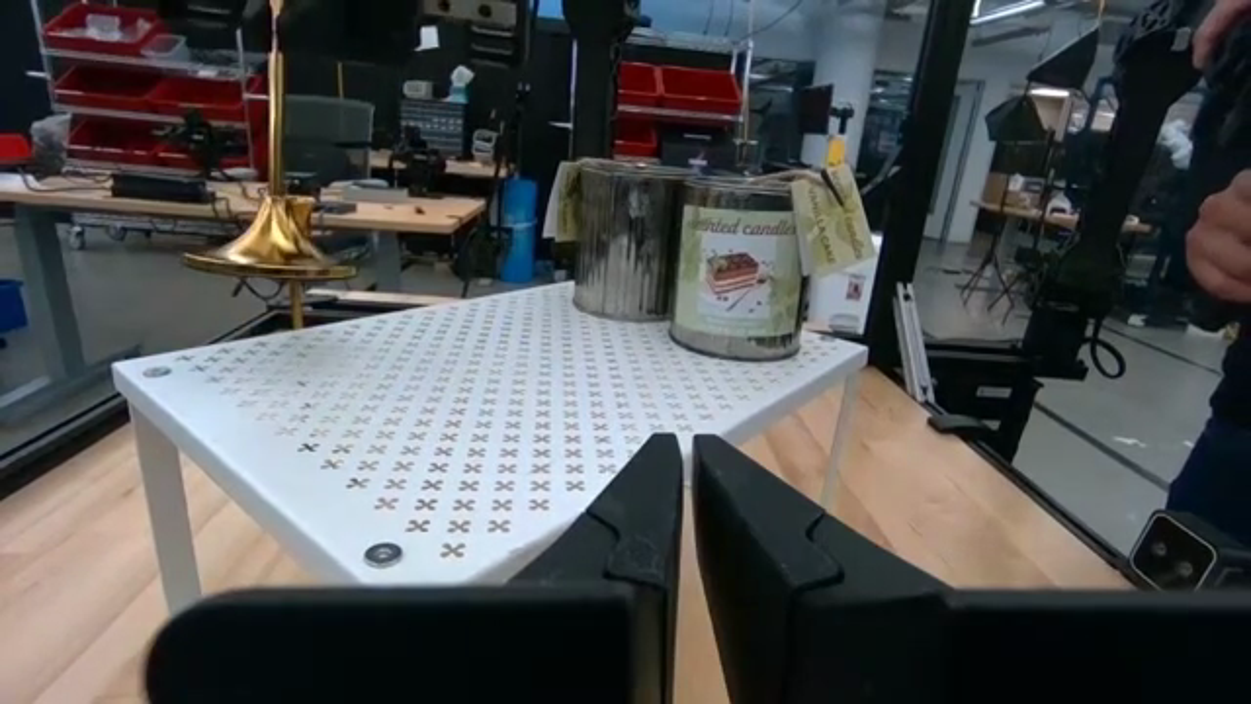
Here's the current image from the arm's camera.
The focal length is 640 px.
How long does the squat silver-grey cylindrical candle holder seen at column 739, row 272 measure from end to end? Answer in a sentence.
The physical length of the squat silver-grey cylindrical candle holder seen at column 739, row 272 comes to roughly 91 millimetres.
From this photo, how wide is the squat silver-grey cylindrical candle holder seen at column 739, row 272? Answer in a sentence.
The breadth of the squat silver-grey cylindrical candle holder seen at column 739, row 272 is about 63 millimetres.
What distance is the squat silver-grey cylindrical candle holder seen at column 739, row 272 from the camera at? Answer in a sentence.
The picture puts the squat silver-grey cylindrical candle holder seen at column 739, row 272 at a depth of 324 millimetres.
